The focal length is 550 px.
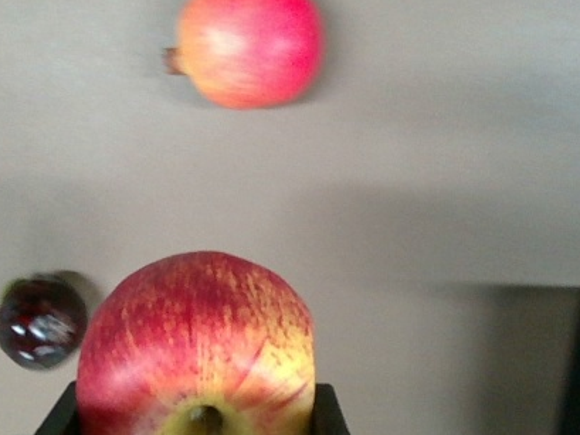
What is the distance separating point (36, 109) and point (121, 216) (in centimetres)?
9.1

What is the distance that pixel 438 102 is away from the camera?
34.6cm

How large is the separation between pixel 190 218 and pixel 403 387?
0.19m

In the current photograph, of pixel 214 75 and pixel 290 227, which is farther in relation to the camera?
pixel 290 227

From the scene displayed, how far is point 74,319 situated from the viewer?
347 millimetres

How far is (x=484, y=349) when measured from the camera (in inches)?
15.17

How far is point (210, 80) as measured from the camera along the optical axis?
285 mm

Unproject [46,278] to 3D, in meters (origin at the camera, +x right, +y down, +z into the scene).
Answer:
(-0.167, 0.042, 0.362)

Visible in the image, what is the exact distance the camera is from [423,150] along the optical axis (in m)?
0.35

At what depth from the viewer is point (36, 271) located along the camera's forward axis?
14.96 inches

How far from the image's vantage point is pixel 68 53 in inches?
13.52

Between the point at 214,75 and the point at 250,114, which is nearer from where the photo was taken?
the point at 214,75

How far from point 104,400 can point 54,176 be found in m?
0.27

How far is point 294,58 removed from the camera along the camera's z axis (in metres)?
0.28

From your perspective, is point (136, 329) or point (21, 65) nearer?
point (136, 329)

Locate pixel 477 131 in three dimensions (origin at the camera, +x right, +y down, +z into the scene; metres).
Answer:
(0.114, -0.053, 0.350)

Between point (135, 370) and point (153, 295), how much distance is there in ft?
0.06

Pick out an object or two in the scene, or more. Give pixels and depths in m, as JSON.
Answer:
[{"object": "small dark red fruit", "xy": [38, 320], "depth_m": 0.338}, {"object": "worktop", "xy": [485, 84], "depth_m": 0.344}, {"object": "round red fruit", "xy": [247, 38], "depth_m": 0.273}]
